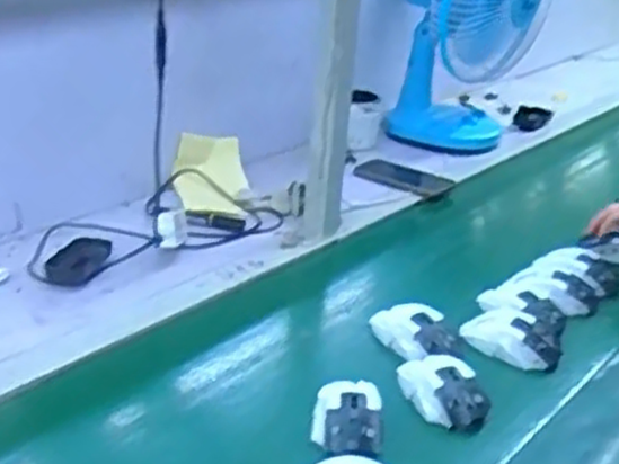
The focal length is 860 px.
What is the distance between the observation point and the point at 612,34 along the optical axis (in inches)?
97.59

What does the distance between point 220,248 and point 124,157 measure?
0.18 meters

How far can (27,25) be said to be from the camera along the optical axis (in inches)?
40.57

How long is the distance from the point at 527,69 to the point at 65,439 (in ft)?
5.39

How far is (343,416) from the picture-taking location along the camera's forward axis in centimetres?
81.7

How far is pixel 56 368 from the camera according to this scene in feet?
2.89

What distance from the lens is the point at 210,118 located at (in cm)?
133.7

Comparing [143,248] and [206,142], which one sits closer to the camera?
[143,248]

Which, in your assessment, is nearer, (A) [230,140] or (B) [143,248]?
(B) [143,248]

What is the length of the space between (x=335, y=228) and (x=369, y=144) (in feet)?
1.24

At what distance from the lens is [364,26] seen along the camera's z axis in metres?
1.61

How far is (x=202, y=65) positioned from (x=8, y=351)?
0.55m

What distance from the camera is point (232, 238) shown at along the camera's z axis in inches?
46.16

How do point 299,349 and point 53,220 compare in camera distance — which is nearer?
point 299,349

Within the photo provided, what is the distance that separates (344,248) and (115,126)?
348 millimetres

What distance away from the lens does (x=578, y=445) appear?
33.67 inches

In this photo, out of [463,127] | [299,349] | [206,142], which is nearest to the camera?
[299,349]

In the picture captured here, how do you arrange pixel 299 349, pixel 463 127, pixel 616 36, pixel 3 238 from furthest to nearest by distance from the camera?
1. pixel 616 36
2. pixel 463 127
3. pixel 3 238
4. pixel 299 349

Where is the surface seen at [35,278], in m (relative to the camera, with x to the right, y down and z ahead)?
(-0.328, 0.056, 1.031)

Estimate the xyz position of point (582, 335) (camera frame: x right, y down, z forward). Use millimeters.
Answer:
(326, 123, 1041)

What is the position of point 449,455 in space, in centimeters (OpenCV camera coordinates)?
(13.2, 21.2, 82.0)

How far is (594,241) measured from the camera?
1.21 m

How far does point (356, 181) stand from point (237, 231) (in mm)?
315
